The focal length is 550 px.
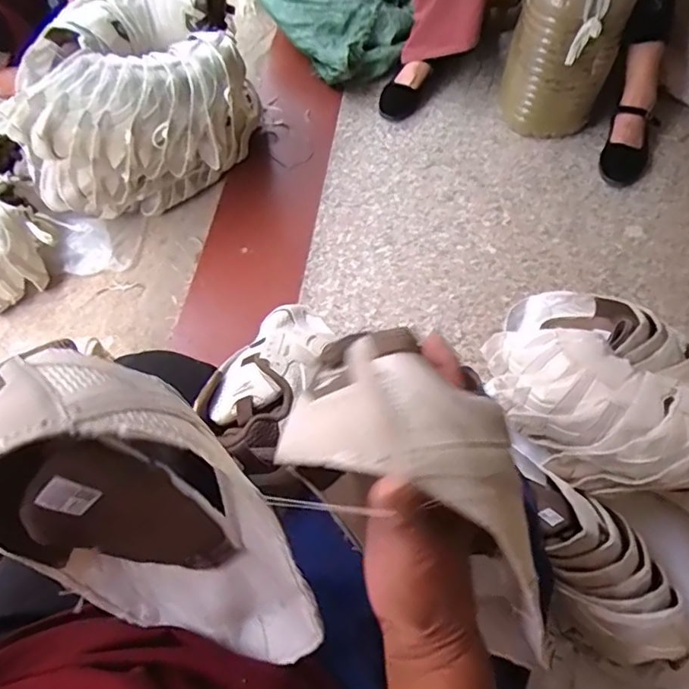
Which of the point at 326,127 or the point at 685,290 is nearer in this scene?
the point at 685,290

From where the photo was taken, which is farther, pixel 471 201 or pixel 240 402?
pixel 471 201

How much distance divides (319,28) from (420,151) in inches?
14.51

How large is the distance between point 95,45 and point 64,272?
461 mm

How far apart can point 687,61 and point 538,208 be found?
48.2 centimetres

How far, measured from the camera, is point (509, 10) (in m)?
1.31

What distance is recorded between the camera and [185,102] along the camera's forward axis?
3.045 ft

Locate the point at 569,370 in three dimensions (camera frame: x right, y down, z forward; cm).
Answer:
(29.7, 3.4, 73.3)

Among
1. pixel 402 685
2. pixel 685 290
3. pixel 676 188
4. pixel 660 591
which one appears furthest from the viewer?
pixel 676 188

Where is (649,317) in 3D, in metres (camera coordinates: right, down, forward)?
(0.452, -0.040, 0.823)

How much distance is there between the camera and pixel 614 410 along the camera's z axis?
68.3 cm

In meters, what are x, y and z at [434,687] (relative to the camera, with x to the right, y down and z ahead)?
(0.041, 0.157, 0.257)

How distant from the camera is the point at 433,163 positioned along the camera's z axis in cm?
117.9

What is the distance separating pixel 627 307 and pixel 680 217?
367 mm

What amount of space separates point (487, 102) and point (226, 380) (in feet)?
3.43

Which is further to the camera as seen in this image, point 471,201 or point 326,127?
point 326,127

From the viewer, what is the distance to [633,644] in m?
0.63

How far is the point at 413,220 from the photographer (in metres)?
1.11

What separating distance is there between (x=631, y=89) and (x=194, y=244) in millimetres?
928

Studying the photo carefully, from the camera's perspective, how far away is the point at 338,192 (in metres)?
1.15

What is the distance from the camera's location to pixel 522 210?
1.11 metres

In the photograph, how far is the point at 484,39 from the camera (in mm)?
1329

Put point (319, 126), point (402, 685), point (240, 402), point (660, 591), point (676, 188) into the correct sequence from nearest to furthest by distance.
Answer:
1. point (402, 685)
2. point (240, 402)
3. point (660, 591)
4. point (676, 188)
5. point (319, 126)
